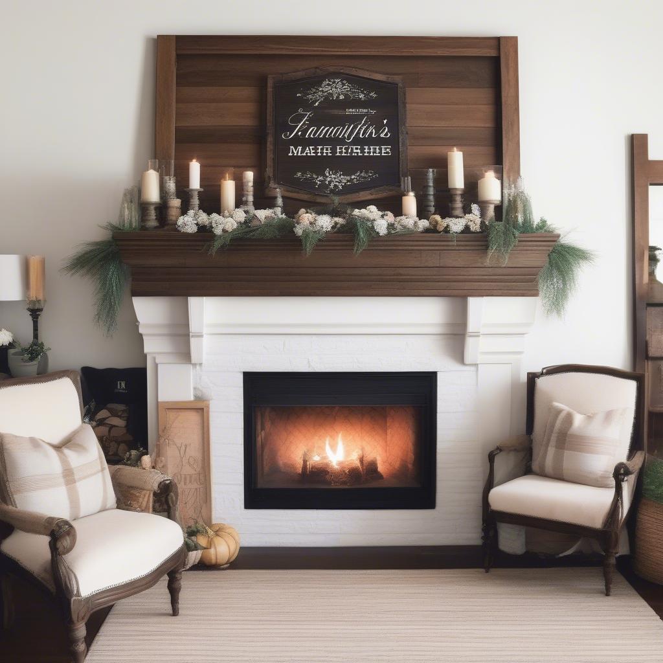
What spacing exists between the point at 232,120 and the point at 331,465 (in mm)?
1924

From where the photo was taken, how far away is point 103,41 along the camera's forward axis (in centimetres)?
338

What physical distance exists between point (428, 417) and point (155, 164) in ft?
6.26

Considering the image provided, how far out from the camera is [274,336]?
3.40 m

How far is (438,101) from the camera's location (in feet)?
11.2

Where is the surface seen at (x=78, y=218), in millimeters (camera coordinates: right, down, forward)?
(-1330, -593, 3420)

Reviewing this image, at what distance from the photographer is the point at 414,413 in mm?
3537

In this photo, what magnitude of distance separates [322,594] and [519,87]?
271 cm

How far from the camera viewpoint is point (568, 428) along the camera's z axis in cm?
312

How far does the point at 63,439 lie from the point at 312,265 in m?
1.37

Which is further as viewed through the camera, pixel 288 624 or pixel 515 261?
pixel 515 261

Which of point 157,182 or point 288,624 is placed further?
point 157,182

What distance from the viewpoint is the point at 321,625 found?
2.68 metres

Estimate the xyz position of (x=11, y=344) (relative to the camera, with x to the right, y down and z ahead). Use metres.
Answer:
(-1.68, 0.07, 3.42)

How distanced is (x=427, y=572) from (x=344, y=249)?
5.30 feet

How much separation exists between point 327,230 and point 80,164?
138 cm

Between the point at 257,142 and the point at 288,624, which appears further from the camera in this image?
the point at 257,142

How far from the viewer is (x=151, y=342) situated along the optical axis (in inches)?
132

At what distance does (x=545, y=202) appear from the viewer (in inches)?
136

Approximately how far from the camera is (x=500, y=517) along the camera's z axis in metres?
3.03

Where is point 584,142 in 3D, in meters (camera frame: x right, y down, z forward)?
(1.33, -0.99, 3.43)
